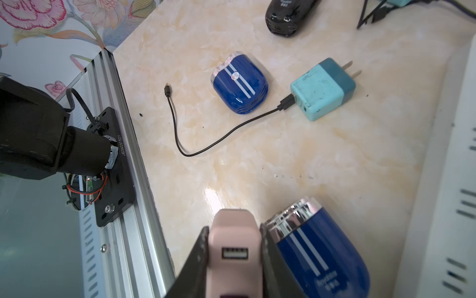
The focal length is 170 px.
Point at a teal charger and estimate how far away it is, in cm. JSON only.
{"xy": [324, 88], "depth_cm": 15.6}
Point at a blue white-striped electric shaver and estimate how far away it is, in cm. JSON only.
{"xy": [238, 81], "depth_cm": 19.0}
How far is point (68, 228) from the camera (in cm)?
27.9
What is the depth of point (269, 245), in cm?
7.9
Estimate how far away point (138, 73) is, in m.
0.334
